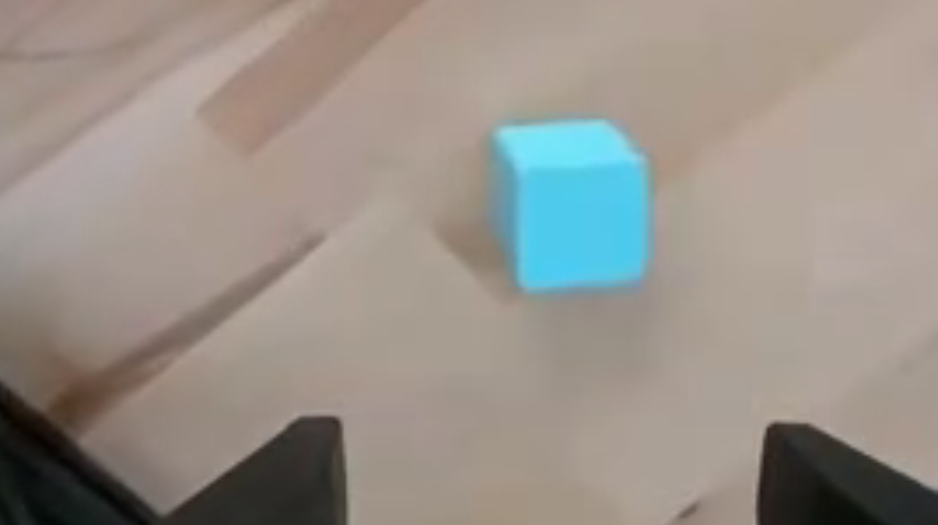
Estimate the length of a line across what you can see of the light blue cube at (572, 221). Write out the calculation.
True size ~ 4.2 cm
Edge pixels: (572, 120), (572, 292)
Apparent size = 292 - 120 = 172 px
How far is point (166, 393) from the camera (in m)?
0.287
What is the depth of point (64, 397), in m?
0.283
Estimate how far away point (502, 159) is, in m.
0.265
